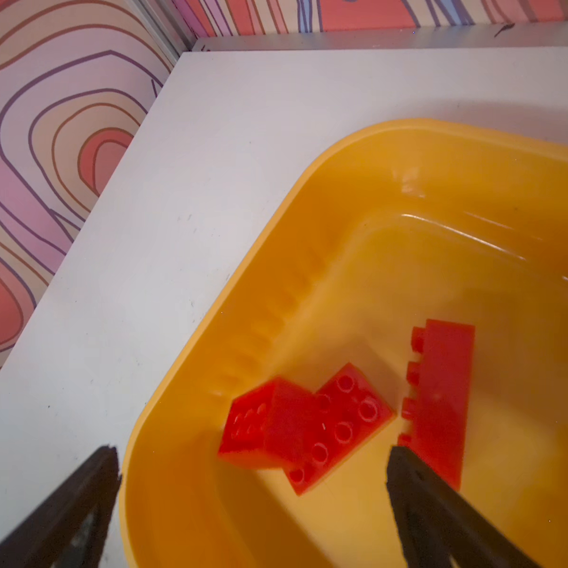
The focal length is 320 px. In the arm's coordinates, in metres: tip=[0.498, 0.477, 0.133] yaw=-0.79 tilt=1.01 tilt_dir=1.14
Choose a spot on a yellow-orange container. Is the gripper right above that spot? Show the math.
Yellow-orange container: at (554, 245)
Where the gripper would land: (329, 454)
Error right in the image ~ 0.114 m
Error up in the image ~ 0.080 m
Image right, in the arm's axes = (cos(yaw), sin(yaw)) = (cos(-0.79), sin(-0.79)) = (0.704, -0.710)
Image up, in the arm's axes = (-sin(yaw), cos(yaw)) = (0.710, 0.704)
Move = error right * image right + error up * image up = 0.114 * (0.704, -0.710) + 0.080 * (0.710, 0.704) = (0.137, -0.025) m
Target = tip + move = (0.498, 0.477) + (0.137, -0.025) = (0.635, 0.452) m
Length of the move = sqrt(0.137**2 + (-0.025)**2) = 0.139 m
Lined up (within 0.02 m)? 0.139 >= 0.02, so no
